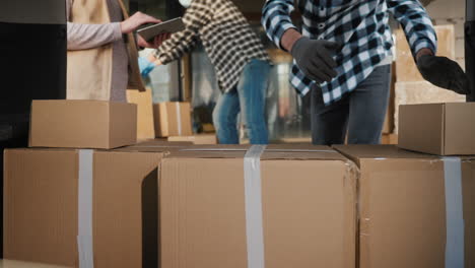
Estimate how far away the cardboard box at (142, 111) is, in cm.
304.1
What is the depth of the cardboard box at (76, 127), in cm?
90.7
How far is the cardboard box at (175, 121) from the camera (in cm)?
325.0
